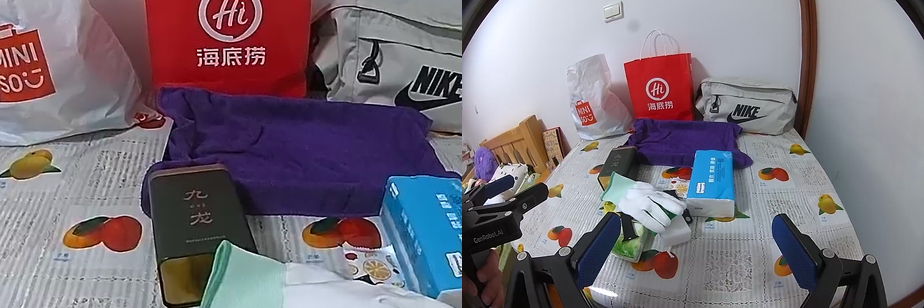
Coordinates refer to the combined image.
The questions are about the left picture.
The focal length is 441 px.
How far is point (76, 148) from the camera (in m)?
0.571
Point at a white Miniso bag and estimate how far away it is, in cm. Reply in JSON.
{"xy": [29, 38], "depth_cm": 45.9}
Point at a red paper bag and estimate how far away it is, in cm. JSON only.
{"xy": [228, 7], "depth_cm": 55.5}
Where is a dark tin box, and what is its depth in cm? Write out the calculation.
Location: (197, 228)
Edge pixels: (154, 242), (248, 223)
Apparent span = √((248 - 154)² + (242 - 223)²) = 96 px
Physical span ≈ 7.9 cm
Distance from the camera = focal length × physical span / apparent span = 441 × 7.9 / 96 = 36.3 cm
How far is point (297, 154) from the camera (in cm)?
55.6
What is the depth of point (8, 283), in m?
0.380
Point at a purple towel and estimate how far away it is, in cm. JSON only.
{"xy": [299, 147], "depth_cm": 57.1}
